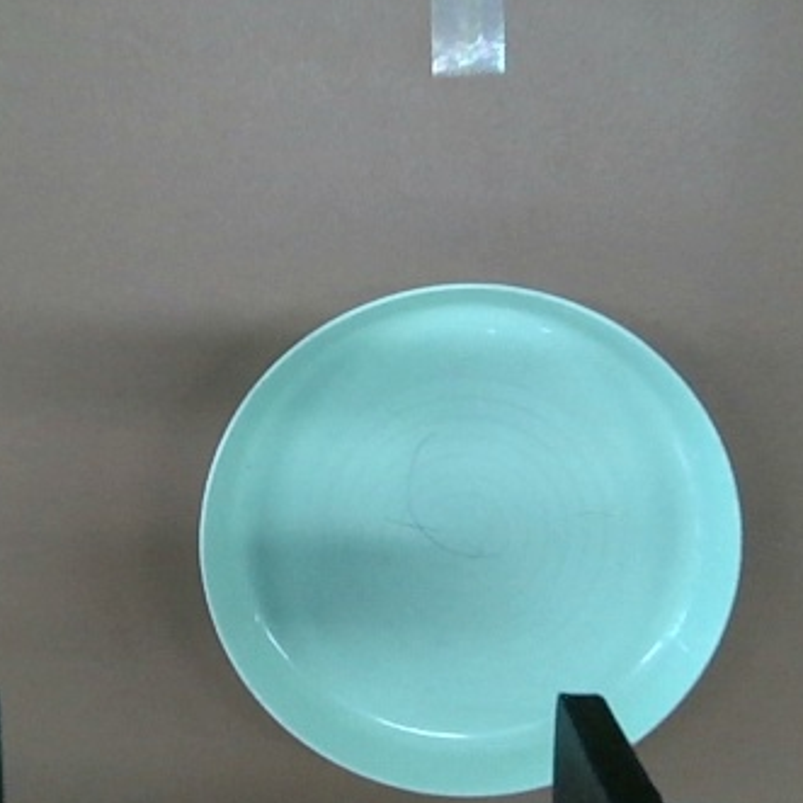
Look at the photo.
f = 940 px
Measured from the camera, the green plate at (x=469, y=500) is 0.331m away.
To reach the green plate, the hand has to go right.
